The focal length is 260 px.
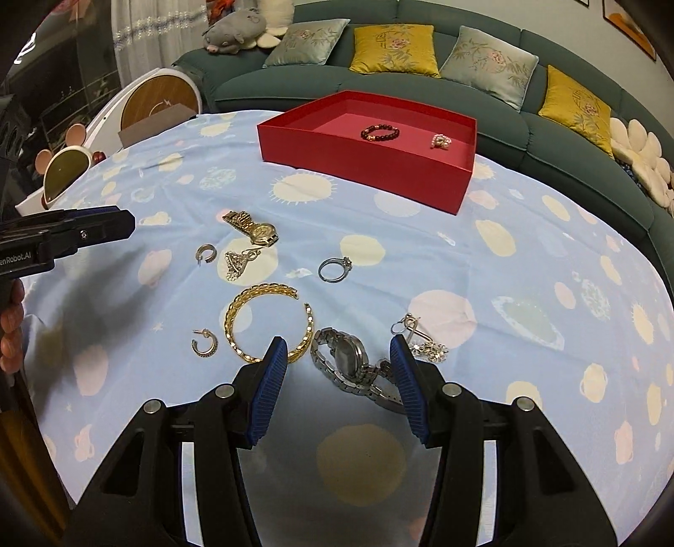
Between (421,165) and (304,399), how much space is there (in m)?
0.20

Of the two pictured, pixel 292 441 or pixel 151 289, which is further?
pixel 151 289

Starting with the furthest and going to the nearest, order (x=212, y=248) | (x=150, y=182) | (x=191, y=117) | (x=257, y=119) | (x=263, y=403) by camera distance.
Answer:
1. (x=191, y=117)
2. (x=257, y=119)
3. (x=150, y=182)
4. (x=212, y=248)
5. (x=263, y=403)

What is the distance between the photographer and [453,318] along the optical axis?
6.23 inches

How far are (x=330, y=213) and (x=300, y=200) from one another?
3.5 centimetres

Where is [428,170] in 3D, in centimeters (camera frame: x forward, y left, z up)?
(20.9, -8.1, 9.2)

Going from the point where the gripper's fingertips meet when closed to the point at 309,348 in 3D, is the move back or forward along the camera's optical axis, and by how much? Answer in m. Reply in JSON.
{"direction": "forward", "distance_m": 0.019}

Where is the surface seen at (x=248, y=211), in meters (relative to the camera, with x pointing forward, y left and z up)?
(0.230, 0.083, 0.058)

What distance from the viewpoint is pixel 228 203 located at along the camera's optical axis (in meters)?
0.24

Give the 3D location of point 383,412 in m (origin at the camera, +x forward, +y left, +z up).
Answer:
(0.123, -0.025, -0.075)

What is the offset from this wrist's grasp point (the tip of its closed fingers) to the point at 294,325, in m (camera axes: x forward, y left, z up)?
(0.028, 0.028, 0.004)

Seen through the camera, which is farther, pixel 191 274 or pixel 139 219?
pixel 139 219

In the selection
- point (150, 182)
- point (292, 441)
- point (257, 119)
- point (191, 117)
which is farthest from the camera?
point (191, 117)

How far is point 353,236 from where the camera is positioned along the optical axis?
207 mm

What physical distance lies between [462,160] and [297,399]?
352 mm

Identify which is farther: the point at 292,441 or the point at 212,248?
the point at 212,248

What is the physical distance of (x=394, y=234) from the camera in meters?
0.21

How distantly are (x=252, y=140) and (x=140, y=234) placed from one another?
0.730 feet

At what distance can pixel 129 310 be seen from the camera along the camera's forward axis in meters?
0.16

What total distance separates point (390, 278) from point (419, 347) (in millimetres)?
54

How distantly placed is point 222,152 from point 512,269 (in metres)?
0.39

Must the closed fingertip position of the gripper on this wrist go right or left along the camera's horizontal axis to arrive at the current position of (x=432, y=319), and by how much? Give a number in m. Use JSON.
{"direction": "right", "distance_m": 0.061}

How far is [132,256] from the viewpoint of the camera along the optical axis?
197 mm

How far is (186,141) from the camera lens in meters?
0.38

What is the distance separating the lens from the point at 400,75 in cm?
82.6

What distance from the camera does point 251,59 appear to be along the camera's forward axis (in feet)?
3.43

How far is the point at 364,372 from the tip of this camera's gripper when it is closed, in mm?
21
